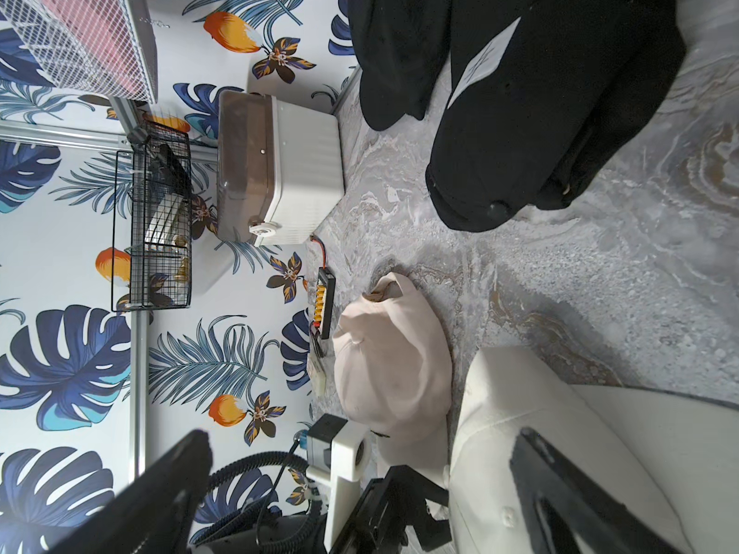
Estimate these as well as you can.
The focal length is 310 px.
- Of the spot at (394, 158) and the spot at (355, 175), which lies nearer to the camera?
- The spot at (394, 158) is the nearer one.
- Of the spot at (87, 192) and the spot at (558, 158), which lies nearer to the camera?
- The spot at (558, 158) is the nearer one.
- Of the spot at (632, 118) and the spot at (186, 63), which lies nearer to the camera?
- The spot at (632, 118) is the nearer one.
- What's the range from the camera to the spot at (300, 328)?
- Roughly 886 mm from the viewpoint.
